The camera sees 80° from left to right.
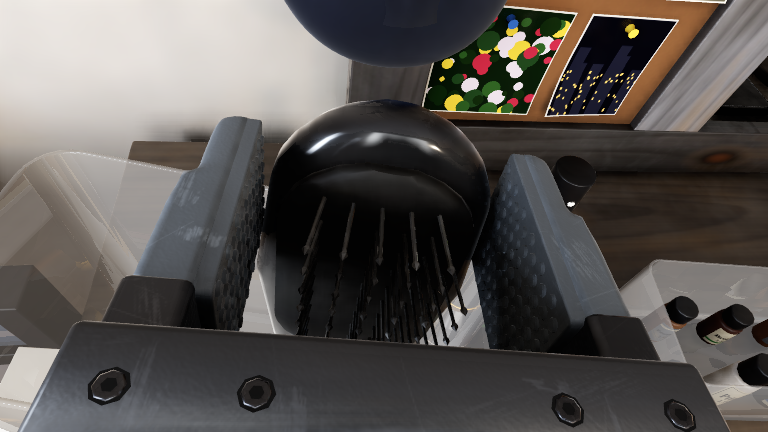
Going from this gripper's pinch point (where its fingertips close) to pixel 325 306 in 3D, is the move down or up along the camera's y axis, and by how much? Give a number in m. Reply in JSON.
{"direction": "down", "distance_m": 0.036}

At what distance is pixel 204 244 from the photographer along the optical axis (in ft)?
0.271

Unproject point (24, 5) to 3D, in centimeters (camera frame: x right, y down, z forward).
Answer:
(-35.1, -20.5, 45.1)

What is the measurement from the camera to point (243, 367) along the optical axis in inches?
2.43

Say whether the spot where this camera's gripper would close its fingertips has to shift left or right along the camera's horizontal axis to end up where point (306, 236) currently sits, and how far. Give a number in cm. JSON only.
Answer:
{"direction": "left", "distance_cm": 1.9}

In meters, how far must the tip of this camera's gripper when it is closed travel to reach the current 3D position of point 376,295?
0.033

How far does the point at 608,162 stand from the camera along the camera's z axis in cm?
60.3

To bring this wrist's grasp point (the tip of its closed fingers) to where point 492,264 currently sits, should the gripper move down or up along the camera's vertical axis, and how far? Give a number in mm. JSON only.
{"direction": "down", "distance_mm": 20}

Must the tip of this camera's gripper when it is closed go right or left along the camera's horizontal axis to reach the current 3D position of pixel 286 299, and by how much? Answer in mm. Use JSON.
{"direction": "left", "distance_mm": 30}

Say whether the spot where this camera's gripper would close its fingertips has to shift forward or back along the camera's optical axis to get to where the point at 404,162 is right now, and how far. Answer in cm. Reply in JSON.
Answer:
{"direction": "back", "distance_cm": 2.2}

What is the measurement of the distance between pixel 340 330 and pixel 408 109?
3.26 inches

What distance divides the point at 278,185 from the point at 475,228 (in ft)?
0.179

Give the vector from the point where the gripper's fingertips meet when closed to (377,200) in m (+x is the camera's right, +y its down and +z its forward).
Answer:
(0.000, 0.004, -0.019)

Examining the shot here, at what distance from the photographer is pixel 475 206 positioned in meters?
0.121

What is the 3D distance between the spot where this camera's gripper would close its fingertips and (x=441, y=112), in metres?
0.406

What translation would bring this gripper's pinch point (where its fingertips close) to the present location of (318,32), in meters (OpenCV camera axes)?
(-0.044, -0.121, 0.191)

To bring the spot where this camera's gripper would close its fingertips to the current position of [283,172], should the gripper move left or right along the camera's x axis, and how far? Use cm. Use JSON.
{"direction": "left", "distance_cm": 2.4}

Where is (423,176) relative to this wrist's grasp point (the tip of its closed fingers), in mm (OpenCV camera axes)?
(11, -2, -22)

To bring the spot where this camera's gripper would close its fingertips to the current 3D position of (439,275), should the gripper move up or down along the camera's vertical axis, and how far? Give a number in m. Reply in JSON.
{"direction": "down", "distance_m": 0.022}
